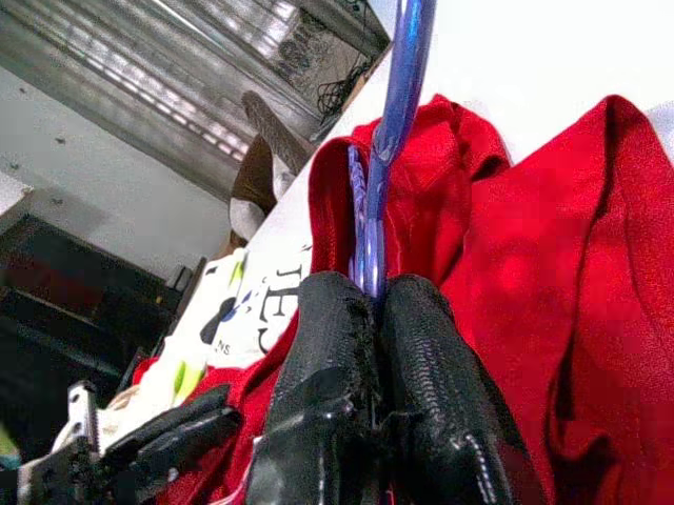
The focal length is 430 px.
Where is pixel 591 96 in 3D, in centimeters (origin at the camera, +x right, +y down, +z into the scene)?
(12.2, -7.4, 20.3)

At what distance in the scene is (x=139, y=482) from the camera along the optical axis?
0.22 metres

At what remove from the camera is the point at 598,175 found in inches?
6.43

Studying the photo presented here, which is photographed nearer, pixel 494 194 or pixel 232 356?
pixel 494 194

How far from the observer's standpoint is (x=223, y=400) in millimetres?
252

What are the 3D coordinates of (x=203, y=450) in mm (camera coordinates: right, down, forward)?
(-73, 110, 232)

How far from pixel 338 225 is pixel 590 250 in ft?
0.31

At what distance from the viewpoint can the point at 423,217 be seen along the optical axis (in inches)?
8.77

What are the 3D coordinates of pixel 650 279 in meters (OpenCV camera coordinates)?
(0.096, 0.009, 0.130)

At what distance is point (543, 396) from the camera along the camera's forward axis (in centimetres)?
12.7

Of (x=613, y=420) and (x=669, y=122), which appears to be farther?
(x=669, y=122)

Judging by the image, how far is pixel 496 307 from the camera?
16.4cm

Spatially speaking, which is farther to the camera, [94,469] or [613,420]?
[94,469]

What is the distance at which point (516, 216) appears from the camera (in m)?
0.18

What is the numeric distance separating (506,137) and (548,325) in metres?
0.14

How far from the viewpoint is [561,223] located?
0.16 metres

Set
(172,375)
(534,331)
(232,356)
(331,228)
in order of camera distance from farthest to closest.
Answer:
(172,375), (232,356), (331,228), (534,331)

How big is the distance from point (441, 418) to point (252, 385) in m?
0.21

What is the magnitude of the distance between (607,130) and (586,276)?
0.07 m

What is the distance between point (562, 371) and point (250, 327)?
0.933ft

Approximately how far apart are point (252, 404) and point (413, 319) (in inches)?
7.81

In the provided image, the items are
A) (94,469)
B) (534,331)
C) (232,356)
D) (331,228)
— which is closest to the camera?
(534,331)

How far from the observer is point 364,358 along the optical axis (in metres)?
0.07
